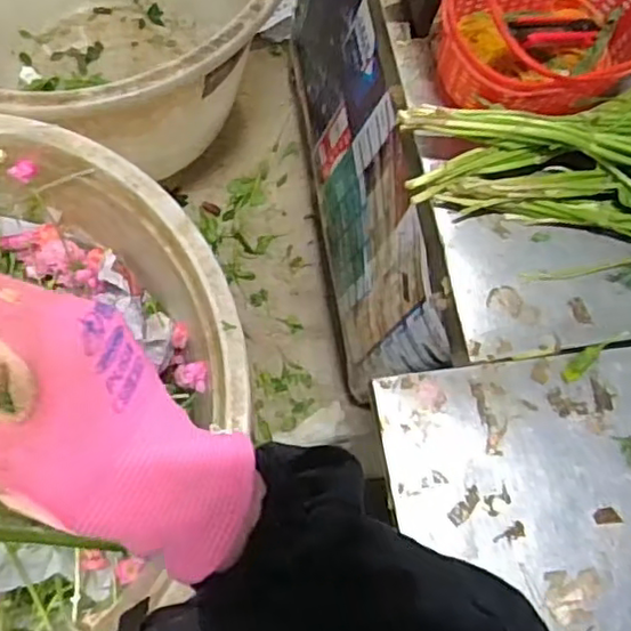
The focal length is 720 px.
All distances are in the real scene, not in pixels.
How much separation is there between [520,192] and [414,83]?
0.539ft

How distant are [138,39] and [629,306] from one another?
128.1 centimetres

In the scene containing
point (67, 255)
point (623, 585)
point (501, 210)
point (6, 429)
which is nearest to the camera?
point (6, 429)

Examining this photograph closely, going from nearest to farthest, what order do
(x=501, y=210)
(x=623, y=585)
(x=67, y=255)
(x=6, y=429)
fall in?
(x=6, y=429)
(x=623, y=585)
(x=501, y=210)
(x=67, y=255)

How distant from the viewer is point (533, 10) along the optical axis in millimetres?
769

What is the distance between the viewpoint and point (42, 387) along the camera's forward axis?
22.4cm

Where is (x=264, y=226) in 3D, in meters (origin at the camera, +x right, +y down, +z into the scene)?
(-0.108, -0.187, 1.492)

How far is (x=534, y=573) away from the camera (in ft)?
2.06

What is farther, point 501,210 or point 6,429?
point 501,210

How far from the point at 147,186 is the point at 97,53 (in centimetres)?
85.4

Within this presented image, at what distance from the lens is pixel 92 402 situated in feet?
0.76

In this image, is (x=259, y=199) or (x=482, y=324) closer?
(x=482, y=324)

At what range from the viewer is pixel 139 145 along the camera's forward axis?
1.40 metres

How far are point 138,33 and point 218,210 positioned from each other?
19.02 inches

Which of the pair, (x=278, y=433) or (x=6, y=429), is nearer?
(x=6, y=429)

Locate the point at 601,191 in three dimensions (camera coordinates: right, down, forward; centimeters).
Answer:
(26.5, -11.8, 69.4)

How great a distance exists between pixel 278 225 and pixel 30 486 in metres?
1.28

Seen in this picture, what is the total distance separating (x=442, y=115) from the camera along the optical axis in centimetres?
65.7

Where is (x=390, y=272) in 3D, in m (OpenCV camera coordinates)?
(0.095, -0.058, 0.943)

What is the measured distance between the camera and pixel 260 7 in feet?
3.26

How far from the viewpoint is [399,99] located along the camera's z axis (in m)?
0.74

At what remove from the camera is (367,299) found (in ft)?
3.51

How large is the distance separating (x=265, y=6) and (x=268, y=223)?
0.56 metres
